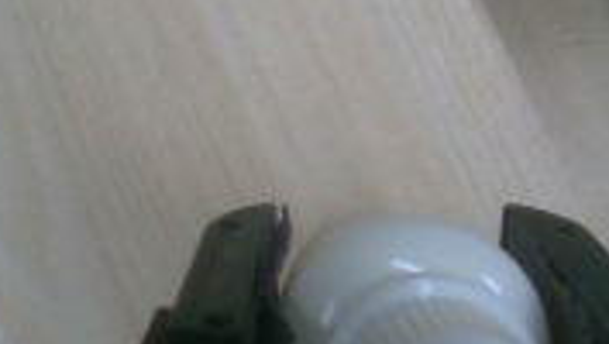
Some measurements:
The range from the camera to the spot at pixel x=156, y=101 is 141mm.
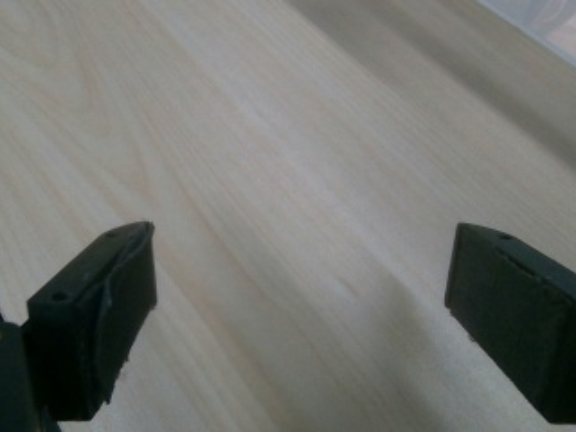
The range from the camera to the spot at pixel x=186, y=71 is 155mm.
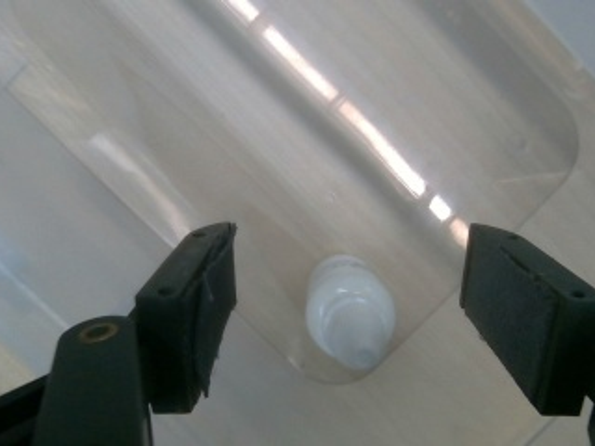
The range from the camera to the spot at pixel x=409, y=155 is 185mm.
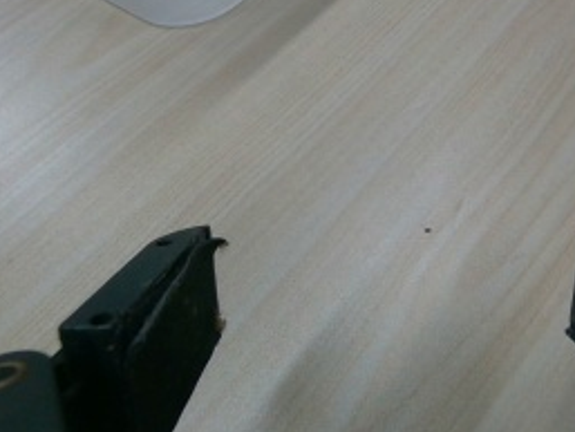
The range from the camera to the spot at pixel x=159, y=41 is 211mm.
